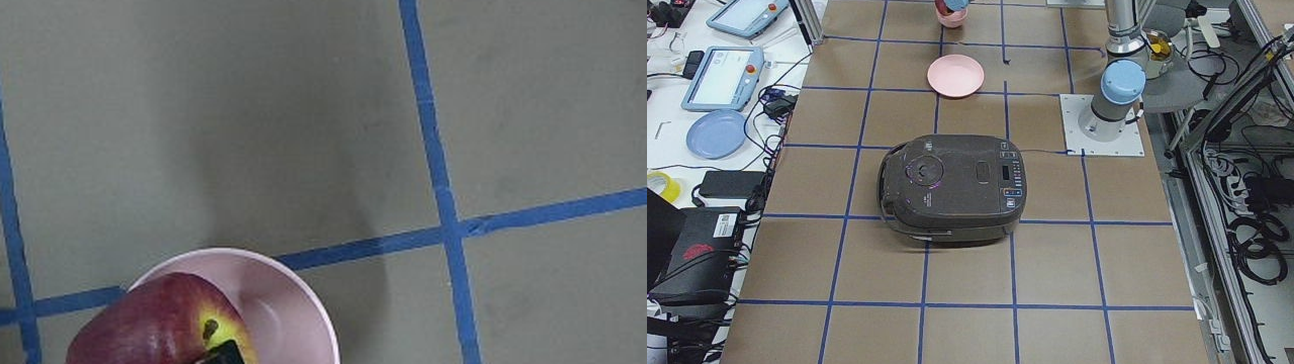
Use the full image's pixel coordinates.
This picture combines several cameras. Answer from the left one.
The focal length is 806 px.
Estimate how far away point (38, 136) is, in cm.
45.3
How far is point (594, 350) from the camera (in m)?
0.457
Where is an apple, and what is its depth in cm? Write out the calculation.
Position in the image: (143, 342)
Edges: (74, 340), (251, 336)
Span in pixels = sqrt((251 - 74)^2 + (340 - 336)^2) = 177 px
Real span: about 8.1 cm
Depth = focal length * real span / span in pixels = 806 * 8.1 / 177 = 36.9 cm
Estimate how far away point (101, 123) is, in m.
0.455
